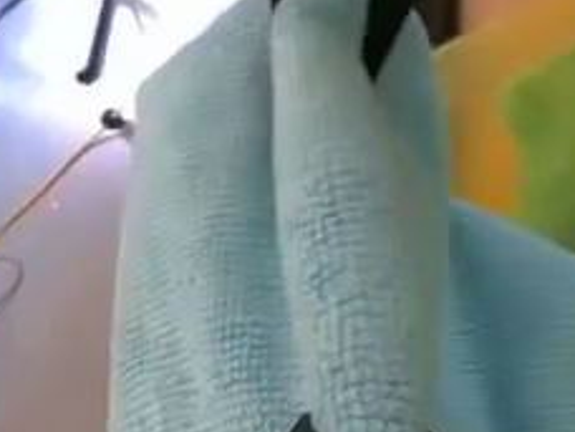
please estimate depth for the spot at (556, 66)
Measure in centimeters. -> around 20.5 cm
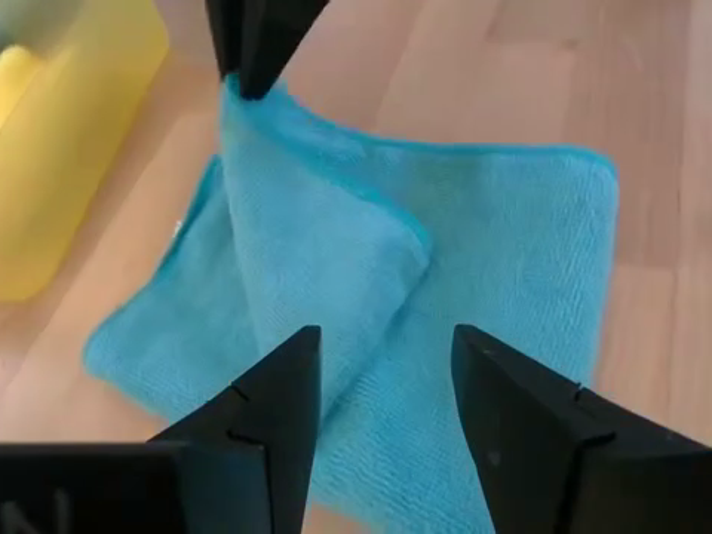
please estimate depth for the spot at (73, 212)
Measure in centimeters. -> around 28.0 cm
